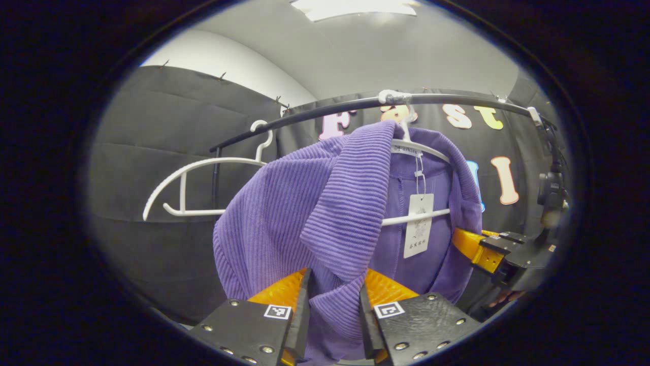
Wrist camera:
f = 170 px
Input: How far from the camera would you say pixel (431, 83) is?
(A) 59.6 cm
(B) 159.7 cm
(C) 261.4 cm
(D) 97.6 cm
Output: B
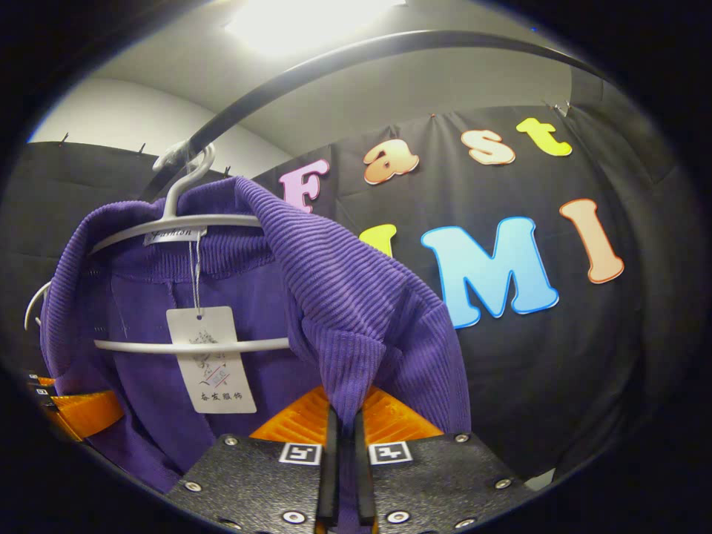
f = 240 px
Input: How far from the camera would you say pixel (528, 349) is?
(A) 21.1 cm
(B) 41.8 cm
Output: B
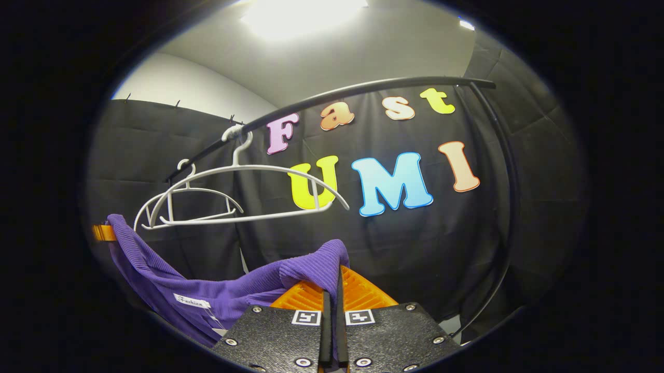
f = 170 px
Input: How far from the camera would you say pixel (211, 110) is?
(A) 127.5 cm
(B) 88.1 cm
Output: A
